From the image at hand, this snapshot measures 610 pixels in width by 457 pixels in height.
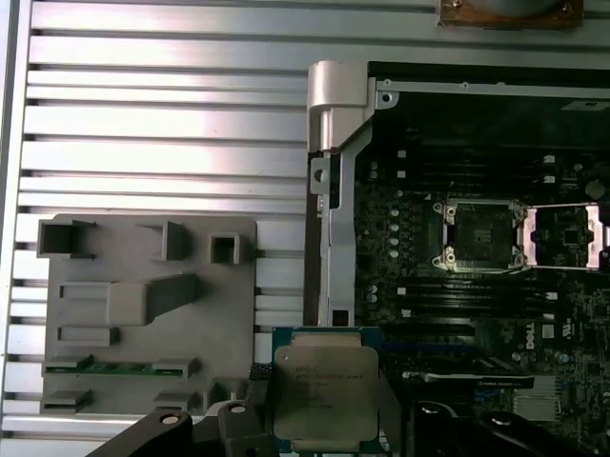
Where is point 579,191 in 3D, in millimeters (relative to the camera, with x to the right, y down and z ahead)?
(285, -42, 385)

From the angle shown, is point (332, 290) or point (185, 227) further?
point (185, 227)

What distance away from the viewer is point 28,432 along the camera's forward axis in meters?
0.394

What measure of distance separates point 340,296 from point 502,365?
195mm

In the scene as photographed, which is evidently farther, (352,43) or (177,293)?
(352,43)

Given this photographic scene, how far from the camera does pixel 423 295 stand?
379 millimetres

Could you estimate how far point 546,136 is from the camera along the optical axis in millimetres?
353

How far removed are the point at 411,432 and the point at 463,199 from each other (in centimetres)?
32.1

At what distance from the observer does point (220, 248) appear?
1.235 feet

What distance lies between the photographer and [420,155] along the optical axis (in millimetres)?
386

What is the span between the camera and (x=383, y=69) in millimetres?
239

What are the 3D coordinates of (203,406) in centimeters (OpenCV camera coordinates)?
(-10.2, 17.9, 38.7)

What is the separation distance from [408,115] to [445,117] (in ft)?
0.097

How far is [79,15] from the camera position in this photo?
1.380 ft

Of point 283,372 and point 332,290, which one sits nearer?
point 283,372

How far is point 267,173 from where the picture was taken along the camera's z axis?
0.409m

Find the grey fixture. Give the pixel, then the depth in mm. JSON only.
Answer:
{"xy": [144, 305], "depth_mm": 258}

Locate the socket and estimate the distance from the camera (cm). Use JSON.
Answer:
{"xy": [481, 232], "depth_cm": 38.2}

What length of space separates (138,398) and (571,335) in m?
0.447
